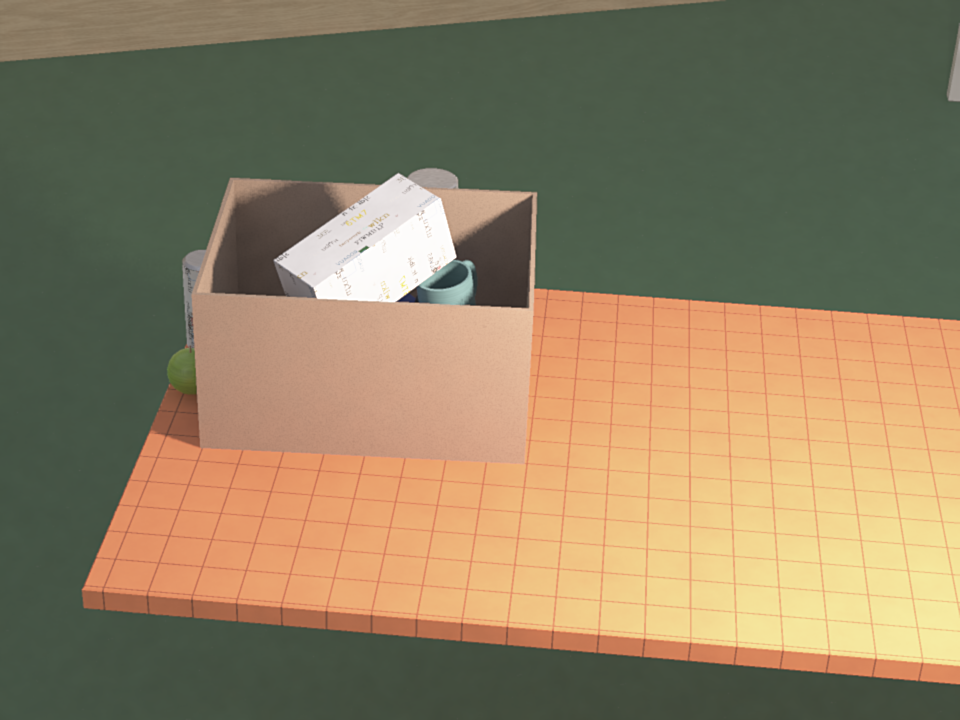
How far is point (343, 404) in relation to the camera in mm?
2259

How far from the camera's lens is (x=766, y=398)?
8.003 feet

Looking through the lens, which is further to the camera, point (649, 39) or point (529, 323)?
point (649, 39)

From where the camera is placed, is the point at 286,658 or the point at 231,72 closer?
the point at 286,658

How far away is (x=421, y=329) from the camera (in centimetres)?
219.8

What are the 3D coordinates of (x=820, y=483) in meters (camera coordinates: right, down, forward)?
(0.416, 0.151, 2.284)

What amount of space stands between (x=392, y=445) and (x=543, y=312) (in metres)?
0.408

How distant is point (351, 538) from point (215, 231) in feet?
1.426

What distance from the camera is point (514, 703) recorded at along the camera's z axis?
2.986m

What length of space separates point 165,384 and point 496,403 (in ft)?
5.288

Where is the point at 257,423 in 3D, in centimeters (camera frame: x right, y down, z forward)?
(-27.1, 7.7, 227.9)

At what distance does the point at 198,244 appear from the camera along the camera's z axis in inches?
165.77

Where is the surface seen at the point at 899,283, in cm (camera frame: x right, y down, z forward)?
(93.6, -17.1, 416.9)

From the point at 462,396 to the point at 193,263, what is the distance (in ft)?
1.392

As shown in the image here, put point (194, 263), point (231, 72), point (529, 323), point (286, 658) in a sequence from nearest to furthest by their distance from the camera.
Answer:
point (529, 323), point (194, 263), point (286, 658), point (231, 72)

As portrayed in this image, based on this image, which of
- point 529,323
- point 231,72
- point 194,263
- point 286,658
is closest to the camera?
point 529,323

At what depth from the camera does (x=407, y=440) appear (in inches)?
89.93

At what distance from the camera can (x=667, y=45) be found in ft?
17.273

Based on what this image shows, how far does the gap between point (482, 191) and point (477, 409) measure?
1.076 ft

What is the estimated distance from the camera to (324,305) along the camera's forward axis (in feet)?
7.170

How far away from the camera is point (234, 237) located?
246.5 centimetres

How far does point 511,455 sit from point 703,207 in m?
2.261

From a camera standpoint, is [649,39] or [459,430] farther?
[649,39]
